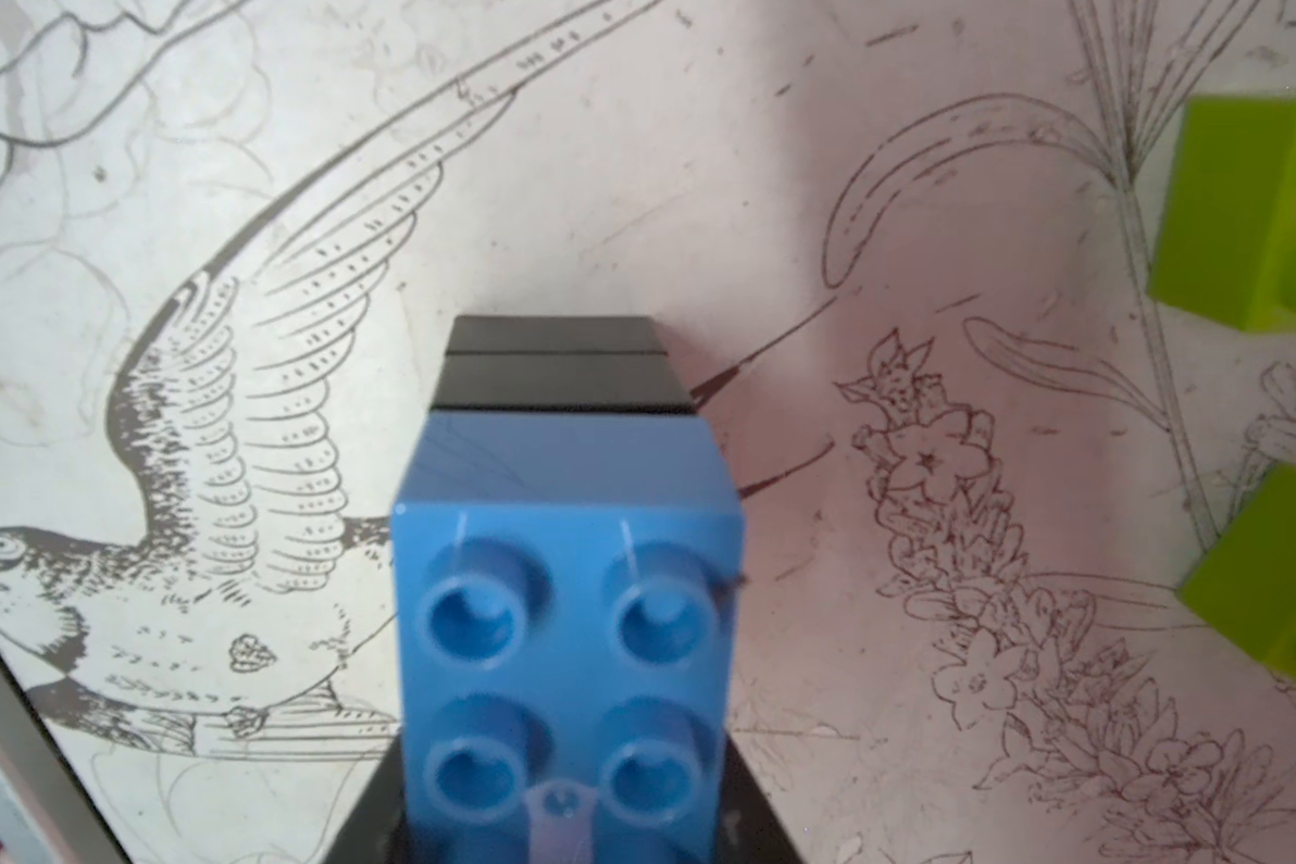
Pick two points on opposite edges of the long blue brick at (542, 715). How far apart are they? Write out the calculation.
Physical span ≈ 3.0 cm
Opposite edges: (403, 715), (724, 715)
Apparent span = 724 − 403 = 321 px
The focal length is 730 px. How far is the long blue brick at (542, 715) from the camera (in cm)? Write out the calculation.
Distance from the camera = focal length × physical span / apparent span = 730 × 3.0 / 321 = 6.8 cm
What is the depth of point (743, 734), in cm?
15.2
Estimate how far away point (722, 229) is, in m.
0.118
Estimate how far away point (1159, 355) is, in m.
0.130
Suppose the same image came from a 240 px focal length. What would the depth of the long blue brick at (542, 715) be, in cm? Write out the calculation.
Distance from the camera = focal length × physical span / apparent span = 240 × 3.0 / 321 = 2.2 cm
